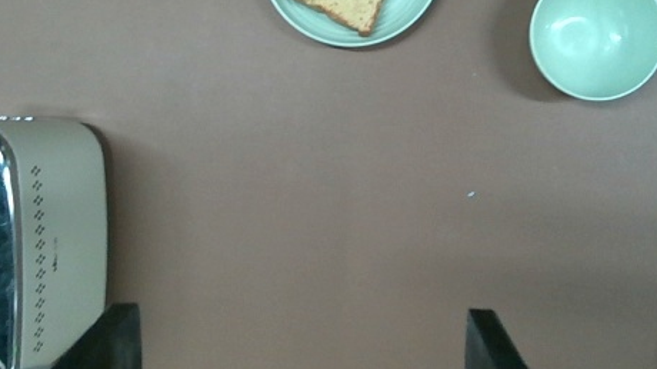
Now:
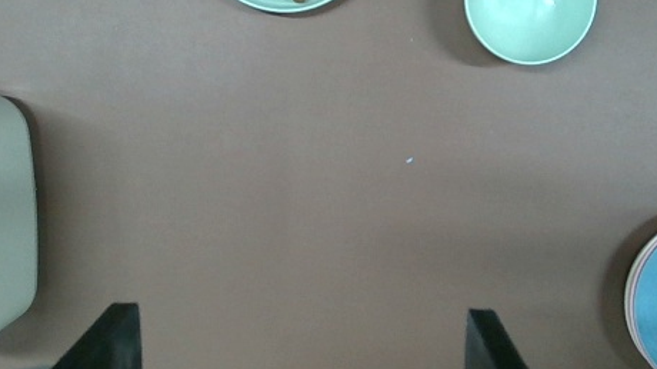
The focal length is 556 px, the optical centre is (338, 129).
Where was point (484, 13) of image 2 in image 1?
[549, 48]
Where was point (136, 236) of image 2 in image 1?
[200, 262]
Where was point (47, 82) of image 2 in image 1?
[122, 110]
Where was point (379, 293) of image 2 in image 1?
[438, 329]
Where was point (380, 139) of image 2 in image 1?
[442, 172]
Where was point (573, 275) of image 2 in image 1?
[641, 318]
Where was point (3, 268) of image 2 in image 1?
[77, 288]
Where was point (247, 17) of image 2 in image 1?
[313, 51]
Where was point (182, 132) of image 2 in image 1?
[247, 161]
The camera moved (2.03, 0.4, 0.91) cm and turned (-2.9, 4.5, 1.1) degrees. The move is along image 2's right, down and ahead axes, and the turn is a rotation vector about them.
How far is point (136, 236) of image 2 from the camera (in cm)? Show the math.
Same point in image 1: (200, 262)
Lens distortion: small
With the camera's turn undone = (200, 262) rotated by (2.9, -4.5, -1.1) degrees = (157, 238)
Parallax in x = 157 - 136 = 21 px
Pixels from centre = 157 - 338 = -181 px
Depth = (focal length * move right - pixels from centre * move ahead) / parallax = (556 * 2.03 - (-181) * 0.91) / 21 = (1128.68 - (-164.71)) / 21 = 1293.39 / 21 = 61.6 cm
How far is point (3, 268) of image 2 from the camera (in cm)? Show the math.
Same point in image 1: (77, 288)
Lens distortion: small
With the camera's turn undone = (77, 288) rotated by (2.9, -4.5, -1.1) degrees = (29, 269)
Parallax in x = 29 - 3 = 26 px
Pixels from centre = 29 - 338 = -309 px
Depth = (focal length * move right - pixels from centre * move ahead) / parallax = (556 * 2.03 - (-309) * 0.91) / 26 = (1128.68 - (-281.19)) / 26 = 1409.87 / 26 = 54.2 cm
